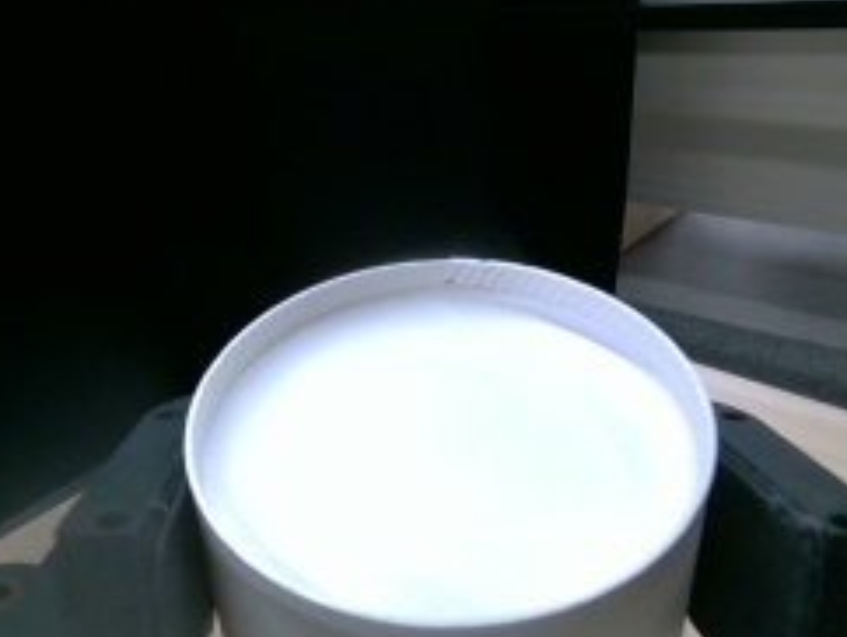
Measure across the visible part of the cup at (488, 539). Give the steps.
Physical size ~ 4.7 cm
Opposite edges: (204, 539), (698, 539)
Apparent size = 698 - 204 = 494 px
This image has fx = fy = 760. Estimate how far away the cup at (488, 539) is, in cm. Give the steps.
Depth = focal length * physical size / apparent size = 760 * 4.7 / 494 = 7.2 cm
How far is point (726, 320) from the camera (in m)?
1.903
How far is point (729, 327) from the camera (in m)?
1.870
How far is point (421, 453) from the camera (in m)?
0.082
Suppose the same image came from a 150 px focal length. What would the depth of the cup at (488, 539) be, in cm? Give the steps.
Depth = focal length * physical size / apparent size = 150 * 4.7 / 494 = 1.4 cm
